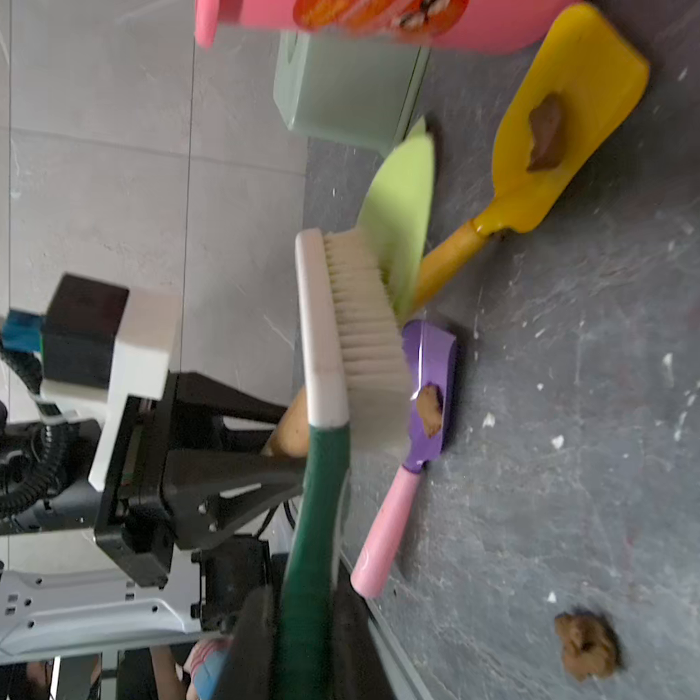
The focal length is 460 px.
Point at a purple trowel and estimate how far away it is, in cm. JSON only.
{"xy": [428, 344], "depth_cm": 33.4}
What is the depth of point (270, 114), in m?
0.750
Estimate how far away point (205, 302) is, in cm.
75.8
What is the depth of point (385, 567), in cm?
34.9
